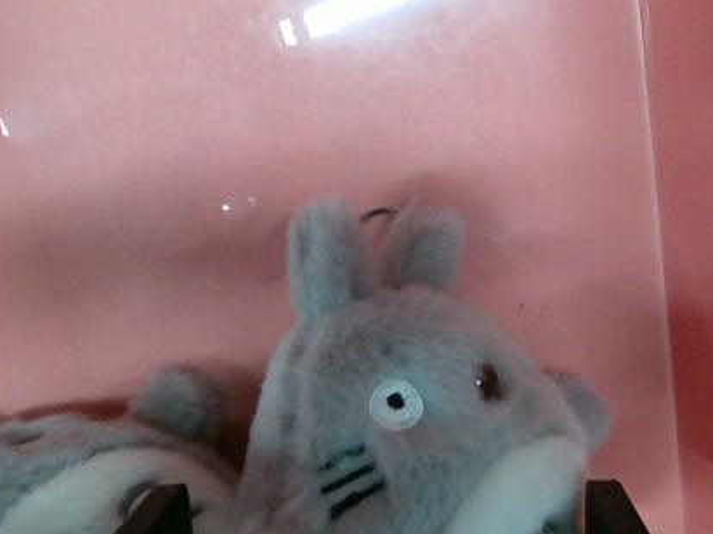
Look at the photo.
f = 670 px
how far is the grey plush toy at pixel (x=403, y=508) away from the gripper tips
Measured at the fingertips, my distance to the grey plush toy at pixel (x=403, y=508) is 4.0 centimeters.
